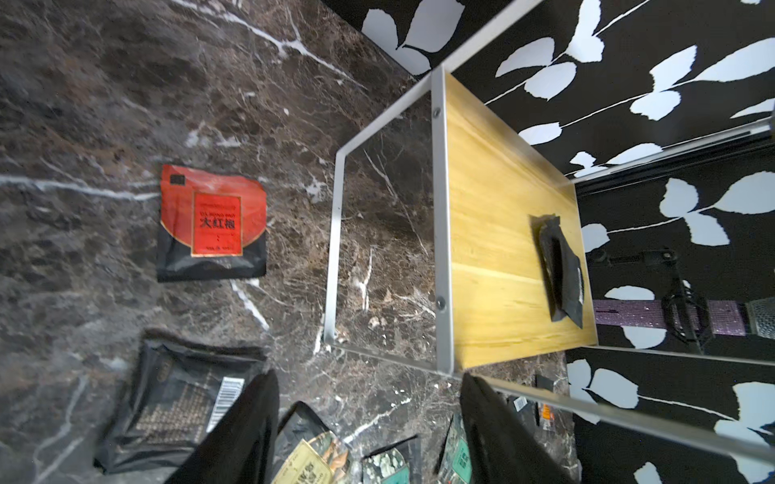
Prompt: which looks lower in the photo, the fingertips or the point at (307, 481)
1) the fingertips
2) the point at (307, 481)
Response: 2) the point at (307, 481)

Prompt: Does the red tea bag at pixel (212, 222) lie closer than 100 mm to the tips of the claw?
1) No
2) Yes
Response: 1) No

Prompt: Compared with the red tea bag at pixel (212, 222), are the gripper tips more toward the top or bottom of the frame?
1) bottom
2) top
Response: 1) bottom

